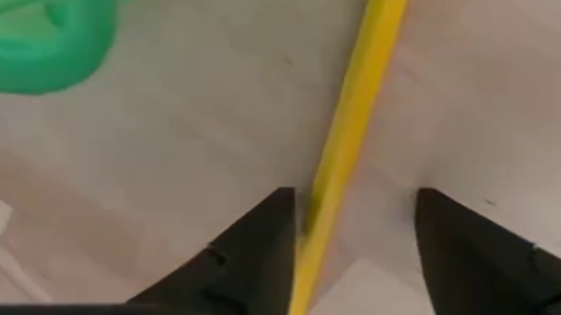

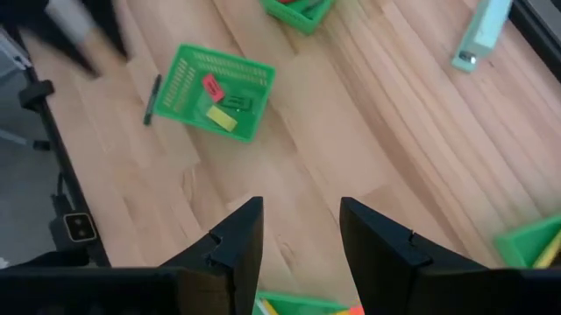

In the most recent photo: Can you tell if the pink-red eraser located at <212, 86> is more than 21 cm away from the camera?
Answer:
yep
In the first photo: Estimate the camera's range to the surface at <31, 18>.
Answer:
10.4 cm
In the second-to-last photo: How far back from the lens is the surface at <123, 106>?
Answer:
10.9 cm
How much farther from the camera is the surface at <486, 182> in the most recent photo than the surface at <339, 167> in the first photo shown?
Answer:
30.0 cm
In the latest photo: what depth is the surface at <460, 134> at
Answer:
41.7 cm
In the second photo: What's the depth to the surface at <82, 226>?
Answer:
41.5 cm
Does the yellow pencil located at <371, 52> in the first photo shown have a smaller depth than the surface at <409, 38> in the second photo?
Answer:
yep
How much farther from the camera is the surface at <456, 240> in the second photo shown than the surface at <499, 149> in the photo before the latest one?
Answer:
29.8 cm
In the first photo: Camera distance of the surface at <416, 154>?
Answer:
10.1 cm
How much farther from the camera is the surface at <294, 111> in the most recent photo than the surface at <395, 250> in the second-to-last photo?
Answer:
33.3 cm
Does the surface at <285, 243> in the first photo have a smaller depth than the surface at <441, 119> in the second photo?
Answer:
yep
